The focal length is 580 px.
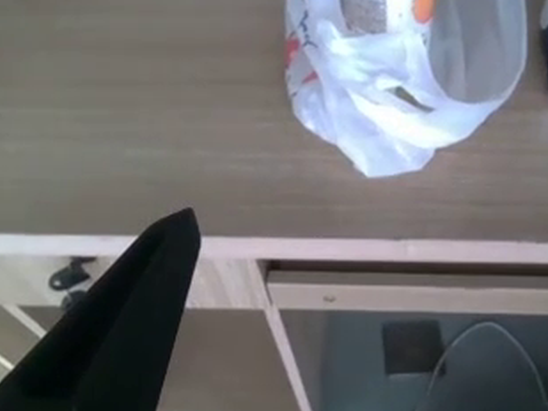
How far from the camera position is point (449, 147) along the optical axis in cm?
47.7

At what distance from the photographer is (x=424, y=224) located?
17.01 inches

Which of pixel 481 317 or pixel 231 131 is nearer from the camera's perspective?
pixel 231 131

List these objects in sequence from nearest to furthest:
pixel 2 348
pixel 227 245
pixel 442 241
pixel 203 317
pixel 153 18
pixel 442 241, pixel 227 245, pixel 153 18, pixel 2 348, pixel 203 317

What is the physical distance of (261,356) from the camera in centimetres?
102.6

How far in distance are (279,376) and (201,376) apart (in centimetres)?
13.5

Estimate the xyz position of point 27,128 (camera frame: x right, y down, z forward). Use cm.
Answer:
(-20.7, -6.4, 54.7)

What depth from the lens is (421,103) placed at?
399mm

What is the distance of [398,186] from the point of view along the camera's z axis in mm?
458

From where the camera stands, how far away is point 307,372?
84.7 cm

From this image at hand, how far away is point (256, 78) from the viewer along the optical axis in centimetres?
55.5

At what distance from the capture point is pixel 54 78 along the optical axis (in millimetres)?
584

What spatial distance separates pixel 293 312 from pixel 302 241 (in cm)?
28.6

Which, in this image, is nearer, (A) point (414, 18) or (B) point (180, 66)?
(A) point (414, 18)

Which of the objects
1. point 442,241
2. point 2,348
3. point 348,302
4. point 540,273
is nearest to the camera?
point 442,241

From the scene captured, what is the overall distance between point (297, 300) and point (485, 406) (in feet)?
2.12

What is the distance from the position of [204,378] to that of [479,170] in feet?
2.32

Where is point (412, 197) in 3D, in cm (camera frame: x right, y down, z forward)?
(10.9, -0.6, 45.0)

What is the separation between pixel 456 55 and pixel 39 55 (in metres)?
0.39

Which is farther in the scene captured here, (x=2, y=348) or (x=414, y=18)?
(x=2, y=348)

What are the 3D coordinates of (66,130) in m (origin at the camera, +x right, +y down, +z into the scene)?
(-0.173, -0.062, 0.540)

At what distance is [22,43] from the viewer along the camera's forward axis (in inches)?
24.55

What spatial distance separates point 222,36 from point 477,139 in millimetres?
271
